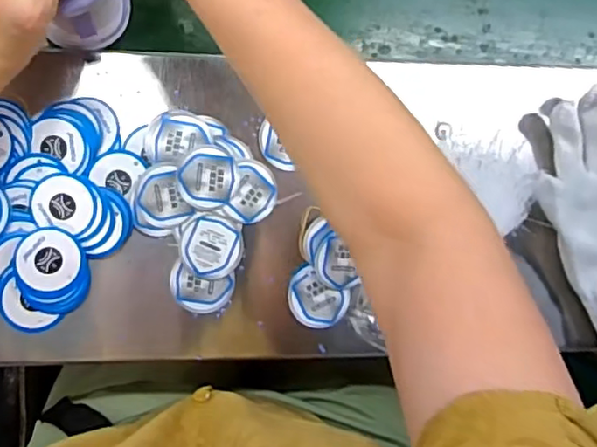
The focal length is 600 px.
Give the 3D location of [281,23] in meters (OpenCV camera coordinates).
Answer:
(-0.010, -0.108, 0.314)

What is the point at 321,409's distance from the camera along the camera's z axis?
57.5 cm

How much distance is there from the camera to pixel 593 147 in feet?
1.735

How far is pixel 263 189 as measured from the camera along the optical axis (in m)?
0.462

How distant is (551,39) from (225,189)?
0.327 meters

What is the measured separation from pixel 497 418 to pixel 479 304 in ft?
0.169

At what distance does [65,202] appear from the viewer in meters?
0.408

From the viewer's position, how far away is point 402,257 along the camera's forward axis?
0.315 metres

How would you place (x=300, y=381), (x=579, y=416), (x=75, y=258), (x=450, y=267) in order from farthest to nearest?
1. (x=300, y=381)
2. (x=75, y=258)
3. (x=450, y=267)
4. (x=579, y=416)

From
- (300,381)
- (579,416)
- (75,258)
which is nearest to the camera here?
(579,416)

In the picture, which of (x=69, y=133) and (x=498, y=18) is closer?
(x=69, y=133)

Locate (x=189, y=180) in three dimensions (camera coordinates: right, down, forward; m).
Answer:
(-0.083, -0.033, 0.438)

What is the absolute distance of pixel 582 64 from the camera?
1.873 ft

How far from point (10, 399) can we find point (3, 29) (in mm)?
644

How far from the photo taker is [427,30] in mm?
529

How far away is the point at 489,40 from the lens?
0.543 meters

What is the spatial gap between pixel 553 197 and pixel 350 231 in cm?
23.1

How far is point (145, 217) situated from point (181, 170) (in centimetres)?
4.4

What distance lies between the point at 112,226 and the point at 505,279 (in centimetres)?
25.8

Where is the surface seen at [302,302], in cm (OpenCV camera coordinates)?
(0.0, 6.0, 47.5)

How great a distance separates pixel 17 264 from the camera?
397 millimetres

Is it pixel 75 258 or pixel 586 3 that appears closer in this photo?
pixel 75 258
